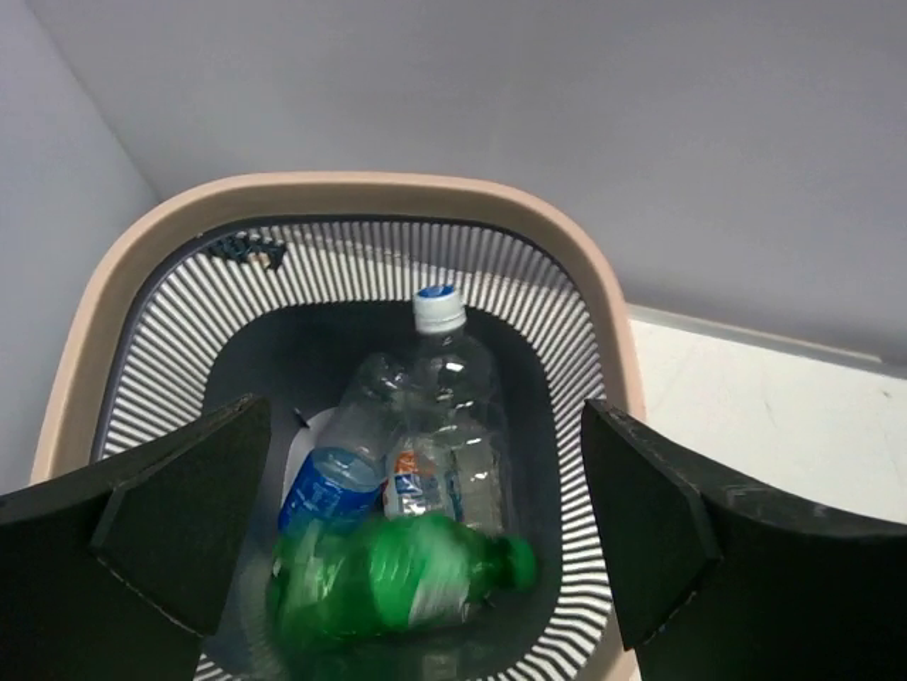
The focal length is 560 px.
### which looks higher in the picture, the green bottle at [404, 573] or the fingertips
The fingertips.

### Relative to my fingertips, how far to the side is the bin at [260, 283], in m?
0.106 m left.

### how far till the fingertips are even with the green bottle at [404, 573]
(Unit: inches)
About 0.8 in.

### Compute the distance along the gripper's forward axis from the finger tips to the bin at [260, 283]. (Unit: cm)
About 15.9 cm.

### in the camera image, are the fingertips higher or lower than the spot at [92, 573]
Higher.

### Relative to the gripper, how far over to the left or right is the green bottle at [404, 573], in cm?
1.7 cm left.

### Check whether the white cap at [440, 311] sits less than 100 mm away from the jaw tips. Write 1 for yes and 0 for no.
0

